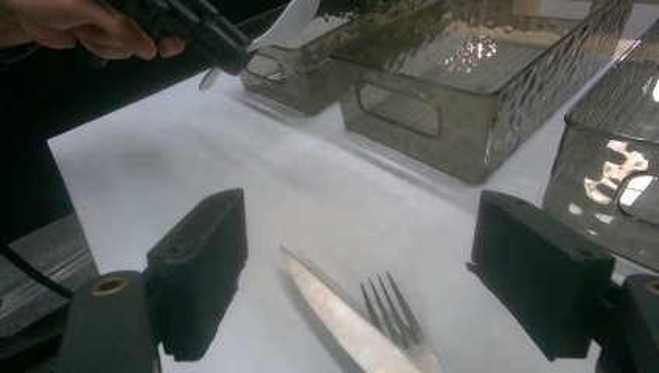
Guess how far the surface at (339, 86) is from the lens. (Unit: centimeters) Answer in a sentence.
The z-distance from the camera to the surface at (339, 86) is 30.7 centimeters.

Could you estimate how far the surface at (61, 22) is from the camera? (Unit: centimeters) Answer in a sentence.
In this image, the depth of the surface at (61, 22) is roughly 25.4 centimeters.

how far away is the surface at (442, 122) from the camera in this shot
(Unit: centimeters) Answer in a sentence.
In camera coordinates, the surface at (442, 122) has a depth of 23.7 centimeters.

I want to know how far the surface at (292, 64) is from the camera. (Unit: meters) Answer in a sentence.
The distance between the lens and the surface at (292, 64) is 0.335 meters.

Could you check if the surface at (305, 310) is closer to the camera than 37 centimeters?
yes

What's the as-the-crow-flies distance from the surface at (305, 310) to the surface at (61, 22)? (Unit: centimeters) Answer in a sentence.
The actual distance between the surface at (305, 310) and the surface at (61, 22) is close to 27.9 centimeters.

